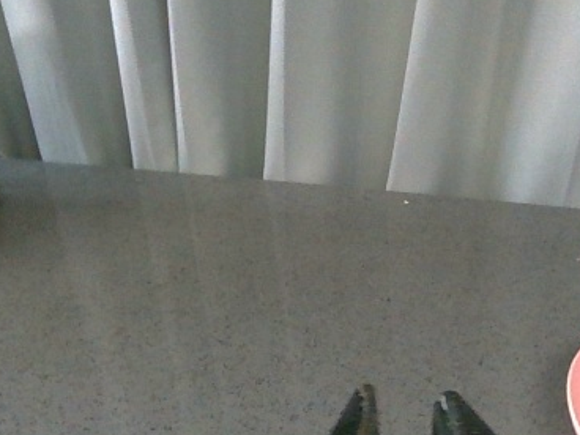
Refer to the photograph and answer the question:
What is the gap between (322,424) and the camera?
0.418m

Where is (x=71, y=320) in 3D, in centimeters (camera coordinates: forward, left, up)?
(54.6, 18.5, -8.9)

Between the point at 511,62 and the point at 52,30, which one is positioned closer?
the point at 511,62

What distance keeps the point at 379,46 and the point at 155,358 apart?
1.360 feet

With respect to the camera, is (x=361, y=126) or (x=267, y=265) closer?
(x=267, y=265)

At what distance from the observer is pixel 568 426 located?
40.2cm

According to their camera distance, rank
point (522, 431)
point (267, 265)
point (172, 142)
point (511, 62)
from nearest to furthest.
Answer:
point (522, 431)
point (267, 265)
point (511, 62)
point (172, 142)

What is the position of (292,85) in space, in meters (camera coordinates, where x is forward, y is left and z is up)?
(0.708, -0.004, 0.143)

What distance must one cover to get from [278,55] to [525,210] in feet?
1.074

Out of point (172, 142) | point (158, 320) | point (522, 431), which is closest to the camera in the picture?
point (522, 431)

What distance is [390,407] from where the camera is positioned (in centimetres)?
43.0

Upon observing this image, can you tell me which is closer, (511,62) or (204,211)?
(511,62)

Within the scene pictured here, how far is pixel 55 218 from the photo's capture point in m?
0.731

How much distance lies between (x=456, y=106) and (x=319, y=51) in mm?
162

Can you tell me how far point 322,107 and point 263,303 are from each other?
0.878 ft

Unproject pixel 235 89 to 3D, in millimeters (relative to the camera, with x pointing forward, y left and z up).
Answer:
(762, 62, 149)

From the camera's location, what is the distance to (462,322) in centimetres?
51.8

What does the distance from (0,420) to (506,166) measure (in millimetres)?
571

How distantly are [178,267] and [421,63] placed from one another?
12.80 inches

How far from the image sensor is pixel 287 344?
501 mm

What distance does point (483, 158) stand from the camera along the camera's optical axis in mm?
727

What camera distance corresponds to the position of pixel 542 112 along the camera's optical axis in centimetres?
67.3

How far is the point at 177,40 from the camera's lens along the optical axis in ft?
2.346
